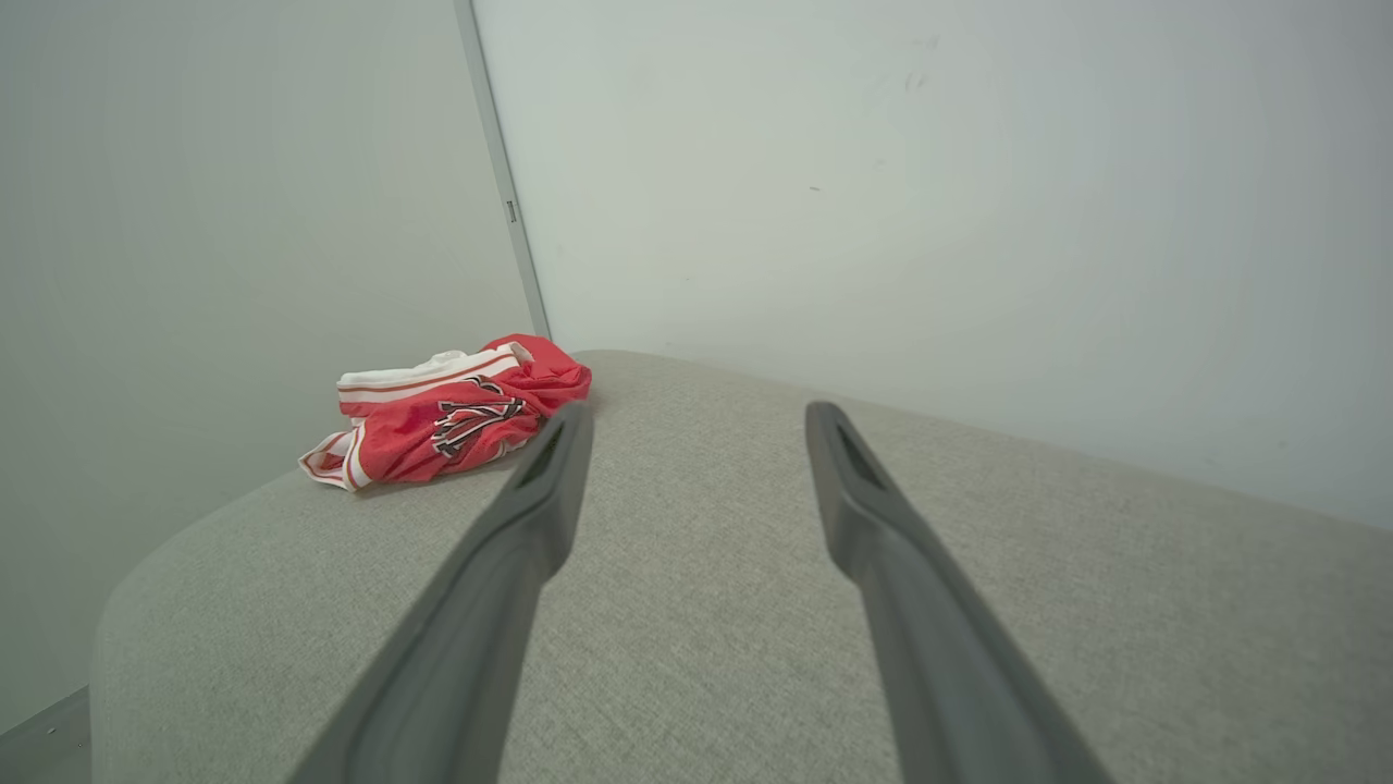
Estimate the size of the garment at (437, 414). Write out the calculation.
Actual size ≈ 22.5 cm
Edges: (321, 442), (590, 379)
Apparent size = √((590 - 321)² + (442 - 379)²) = 276 px
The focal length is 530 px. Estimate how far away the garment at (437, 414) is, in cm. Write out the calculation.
Distance from the camera = focal length × actual size / apparent size = 530 × 22.5 / 276 = 43.2 cm
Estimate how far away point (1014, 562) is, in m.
0.27
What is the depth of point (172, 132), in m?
0.61
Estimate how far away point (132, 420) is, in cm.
63.2
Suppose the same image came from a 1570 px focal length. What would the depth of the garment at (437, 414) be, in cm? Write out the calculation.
Distance from the camera = focal length × actual size / apparent size = 1570 × 22.5 / 276 = 128.0 cm
